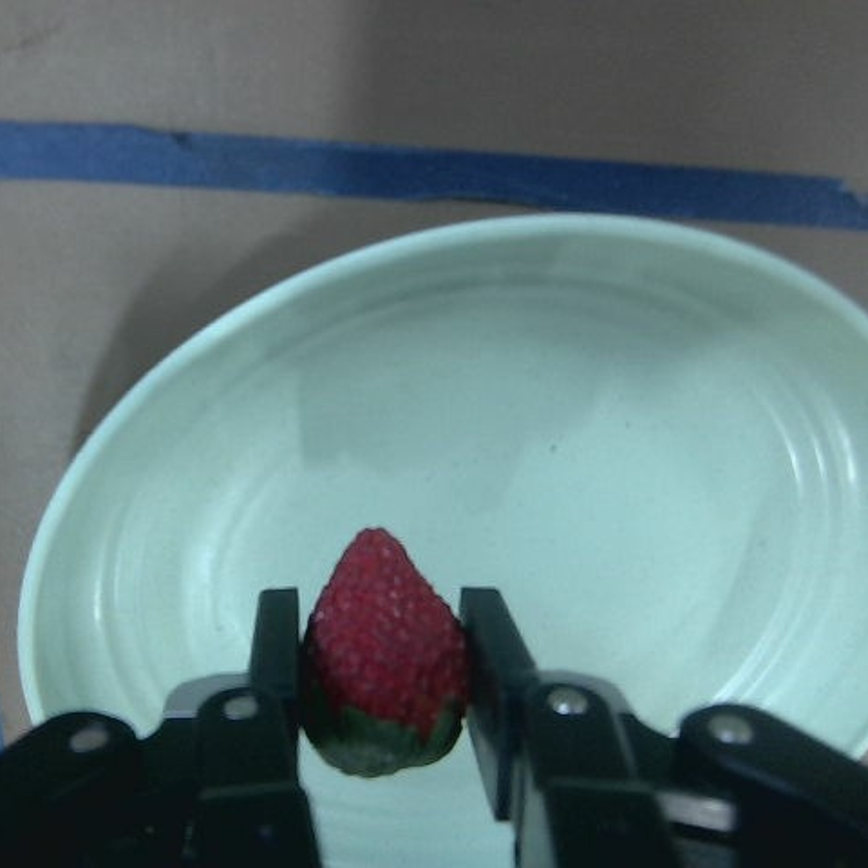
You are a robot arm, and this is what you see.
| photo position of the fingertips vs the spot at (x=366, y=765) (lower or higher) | Higher |
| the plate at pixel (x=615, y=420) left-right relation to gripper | Right |
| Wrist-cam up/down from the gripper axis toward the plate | Up |
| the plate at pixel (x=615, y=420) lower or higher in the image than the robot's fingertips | Higher |
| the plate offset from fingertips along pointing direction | 2 centimetres |
